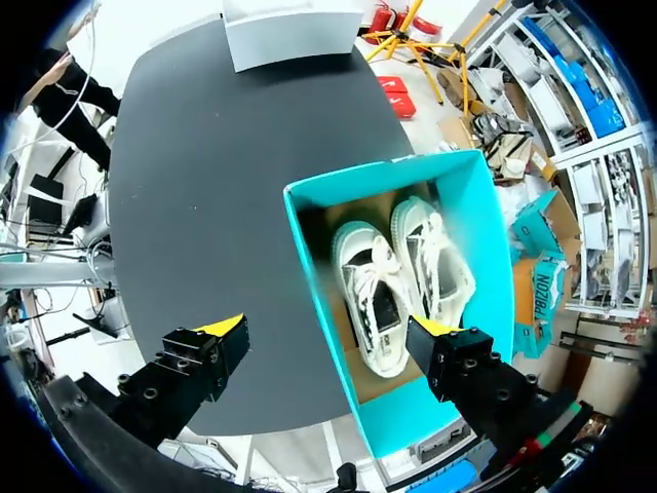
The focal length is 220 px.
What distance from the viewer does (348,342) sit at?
1.149ft

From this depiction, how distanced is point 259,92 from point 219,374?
18.77 inches

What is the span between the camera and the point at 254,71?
0.355 meters

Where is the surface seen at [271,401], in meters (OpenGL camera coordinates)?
(-0.112, -0.302, -0.326)

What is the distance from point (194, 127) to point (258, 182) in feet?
0.657

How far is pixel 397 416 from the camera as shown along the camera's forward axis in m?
0.276

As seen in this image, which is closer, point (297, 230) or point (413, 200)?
point (297, 230)

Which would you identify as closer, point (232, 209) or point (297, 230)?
point (297, 230)

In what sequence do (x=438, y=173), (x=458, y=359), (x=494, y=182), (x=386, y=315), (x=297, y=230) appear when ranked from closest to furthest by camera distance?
(x=458, y=359)
(x=297, y=230)
(x=386, y=315)
(x=438, y=173)
(x=494, y=182)

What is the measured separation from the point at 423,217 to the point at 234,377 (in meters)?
0.434

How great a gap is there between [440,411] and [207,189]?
0.558 meters

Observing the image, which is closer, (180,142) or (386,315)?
(386,315)

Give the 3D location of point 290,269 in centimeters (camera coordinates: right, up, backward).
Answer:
(-6.4, -4.1, -34.7)

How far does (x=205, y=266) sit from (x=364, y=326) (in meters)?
0.271

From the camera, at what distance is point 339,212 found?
0.356 meters

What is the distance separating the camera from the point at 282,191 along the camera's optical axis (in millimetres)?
353

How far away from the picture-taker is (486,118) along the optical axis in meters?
1.030

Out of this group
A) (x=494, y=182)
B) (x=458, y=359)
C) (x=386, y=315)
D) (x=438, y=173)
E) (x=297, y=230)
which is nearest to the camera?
(x=458, y=359)

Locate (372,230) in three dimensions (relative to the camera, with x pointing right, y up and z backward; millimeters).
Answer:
(61, 20, -310)

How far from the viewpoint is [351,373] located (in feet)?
1.135

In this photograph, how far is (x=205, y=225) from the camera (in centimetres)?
32.8

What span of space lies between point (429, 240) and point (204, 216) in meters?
0.369

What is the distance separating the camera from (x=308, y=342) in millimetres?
344
